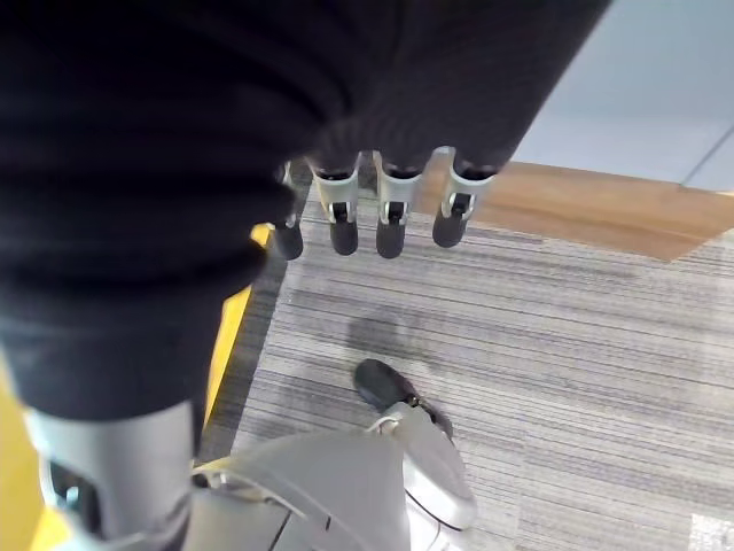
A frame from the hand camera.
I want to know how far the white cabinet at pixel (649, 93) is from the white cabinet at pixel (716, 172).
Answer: Roughly 6.1 inches.
